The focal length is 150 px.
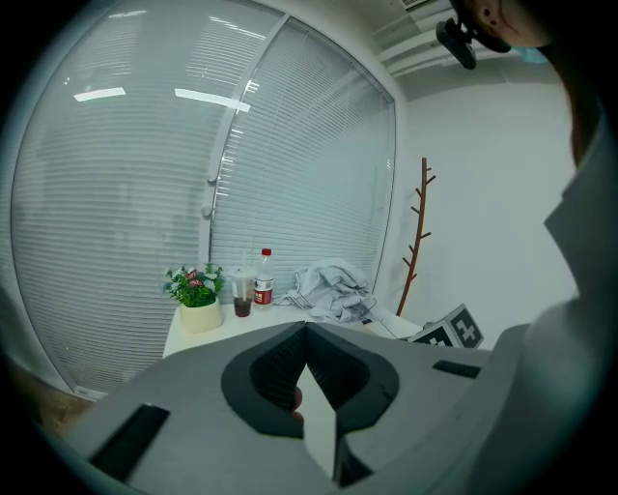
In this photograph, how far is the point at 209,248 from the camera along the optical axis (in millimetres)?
421

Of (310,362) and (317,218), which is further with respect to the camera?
(317,218)

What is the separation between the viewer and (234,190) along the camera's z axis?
446 millimetres

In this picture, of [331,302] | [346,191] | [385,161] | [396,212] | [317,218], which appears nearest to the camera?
[331,302]

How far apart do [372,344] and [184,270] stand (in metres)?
0.437

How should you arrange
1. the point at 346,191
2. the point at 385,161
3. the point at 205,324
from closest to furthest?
the point at 205,324 → the point at 346,191 → the point at 385,161

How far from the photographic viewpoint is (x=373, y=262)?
1.011 meters

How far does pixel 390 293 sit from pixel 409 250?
42.0 centimetres

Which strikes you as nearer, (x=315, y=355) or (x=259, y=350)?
(x=259, y=350)

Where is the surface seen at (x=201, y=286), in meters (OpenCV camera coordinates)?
(-0.281, 0.104, 0.324)

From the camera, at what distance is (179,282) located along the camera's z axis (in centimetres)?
28.9

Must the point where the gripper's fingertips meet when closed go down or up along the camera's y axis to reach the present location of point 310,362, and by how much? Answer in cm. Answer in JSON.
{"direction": "down", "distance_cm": 3.2}

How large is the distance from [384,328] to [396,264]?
3.146ft

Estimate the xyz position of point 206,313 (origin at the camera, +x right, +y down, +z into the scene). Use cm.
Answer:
(-27.7, 18.0, 32.6)

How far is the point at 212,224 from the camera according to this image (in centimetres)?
42.8

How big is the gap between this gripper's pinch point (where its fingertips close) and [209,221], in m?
0.458

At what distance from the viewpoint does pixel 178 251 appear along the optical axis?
0.376 meters

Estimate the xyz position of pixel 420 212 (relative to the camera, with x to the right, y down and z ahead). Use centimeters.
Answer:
(78.9, -24.7, 86.8)

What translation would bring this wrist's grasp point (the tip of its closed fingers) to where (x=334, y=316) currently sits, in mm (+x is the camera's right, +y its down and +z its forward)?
(81, 187, 362)

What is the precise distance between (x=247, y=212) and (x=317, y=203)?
306 mm

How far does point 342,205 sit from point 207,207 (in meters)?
0.601

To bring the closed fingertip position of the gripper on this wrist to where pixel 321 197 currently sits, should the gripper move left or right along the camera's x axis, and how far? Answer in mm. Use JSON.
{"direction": "right", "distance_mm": 48}

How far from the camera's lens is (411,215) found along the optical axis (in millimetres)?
1047

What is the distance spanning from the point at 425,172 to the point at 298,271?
3.588 feet

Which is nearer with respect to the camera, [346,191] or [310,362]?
[310,362]

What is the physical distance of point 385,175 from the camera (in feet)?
3.014

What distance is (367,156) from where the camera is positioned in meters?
0.781
